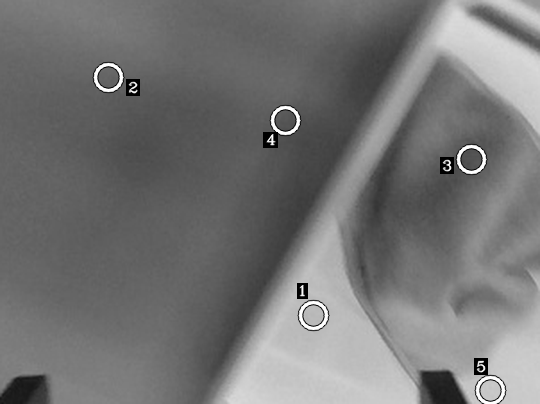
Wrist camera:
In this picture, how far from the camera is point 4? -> 398 mm.
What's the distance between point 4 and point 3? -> 106 mm.
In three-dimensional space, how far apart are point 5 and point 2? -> 305 mm.
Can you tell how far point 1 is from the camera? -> 438 mm.
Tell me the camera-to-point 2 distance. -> 400 mm.
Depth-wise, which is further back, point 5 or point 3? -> Point 5.
